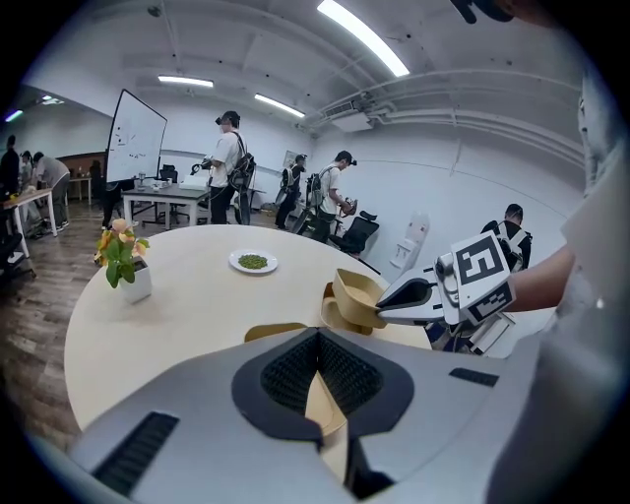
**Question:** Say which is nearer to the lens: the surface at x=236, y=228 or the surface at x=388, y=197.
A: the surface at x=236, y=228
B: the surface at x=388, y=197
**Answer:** A: the surface at x=236, y=228

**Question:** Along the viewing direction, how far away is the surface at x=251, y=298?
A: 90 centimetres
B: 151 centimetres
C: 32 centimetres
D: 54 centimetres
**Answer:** C: 32 centimetres

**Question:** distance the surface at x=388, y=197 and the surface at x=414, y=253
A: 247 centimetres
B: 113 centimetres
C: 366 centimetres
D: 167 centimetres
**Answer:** B: 113 centimetres

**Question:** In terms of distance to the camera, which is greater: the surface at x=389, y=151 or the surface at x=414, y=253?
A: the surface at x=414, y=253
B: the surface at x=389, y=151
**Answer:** B: the surface at x=389, y=151

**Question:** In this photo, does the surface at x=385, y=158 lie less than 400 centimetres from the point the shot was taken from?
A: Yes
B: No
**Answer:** A: Yes

